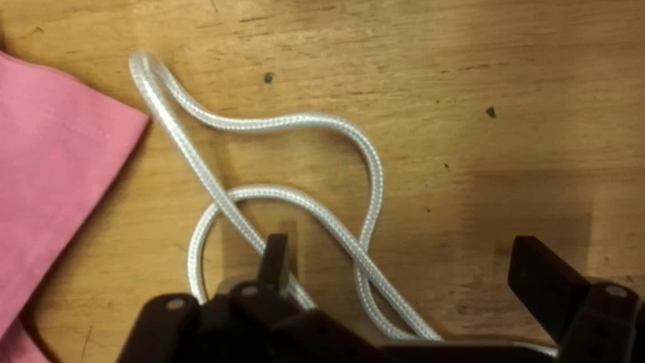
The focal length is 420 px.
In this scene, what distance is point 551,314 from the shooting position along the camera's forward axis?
0.431 feet

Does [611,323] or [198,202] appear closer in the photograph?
[611,323]

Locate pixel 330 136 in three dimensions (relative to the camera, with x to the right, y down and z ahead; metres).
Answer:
(0.004, -0.019, 0.175)

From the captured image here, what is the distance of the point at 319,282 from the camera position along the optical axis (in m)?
0.182

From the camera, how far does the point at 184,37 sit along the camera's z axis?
0.175 metres

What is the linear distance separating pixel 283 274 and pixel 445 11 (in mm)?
121

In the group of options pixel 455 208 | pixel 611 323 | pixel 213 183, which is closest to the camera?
pixel 611 323

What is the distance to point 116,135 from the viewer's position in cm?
16.9

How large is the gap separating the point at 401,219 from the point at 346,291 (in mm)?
40

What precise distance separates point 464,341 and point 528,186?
73 millimetres

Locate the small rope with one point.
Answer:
(304, 120)

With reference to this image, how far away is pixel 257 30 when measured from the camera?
6.80 inches

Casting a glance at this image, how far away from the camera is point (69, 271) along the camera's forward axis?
0.189 metres

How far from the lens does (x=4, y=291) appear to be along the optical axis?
164 mm

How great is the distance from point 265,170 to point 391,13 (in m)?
0.082

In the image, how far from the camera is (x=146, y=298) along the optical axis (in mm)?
188

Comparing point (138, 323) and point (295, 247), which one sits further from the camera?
point (295, 247)

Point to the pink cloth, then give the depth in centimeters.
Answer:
[33, 167], 15.9 centimeters

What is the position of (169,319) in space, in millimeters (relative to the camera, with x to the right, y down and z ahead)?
(-37, 34, 100)
